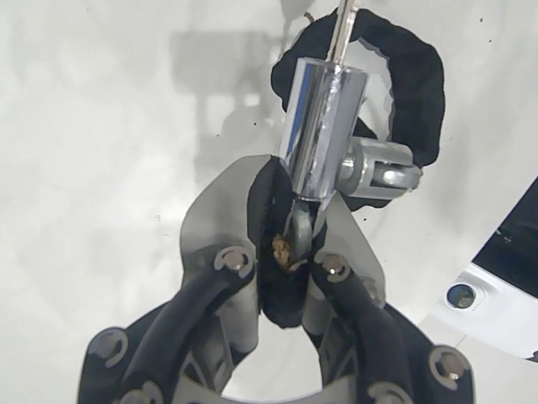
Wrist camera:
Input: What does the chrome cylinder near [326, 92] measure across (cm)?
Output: 1.7cm.
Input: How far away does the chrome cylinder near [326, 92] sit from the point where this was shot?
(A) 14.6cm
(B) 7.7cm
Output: (B) 7.7cm
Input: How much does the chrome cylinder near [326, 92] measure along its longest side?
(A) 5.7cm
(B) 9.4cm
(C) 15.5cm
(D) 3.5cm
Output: (D) 3.5cm
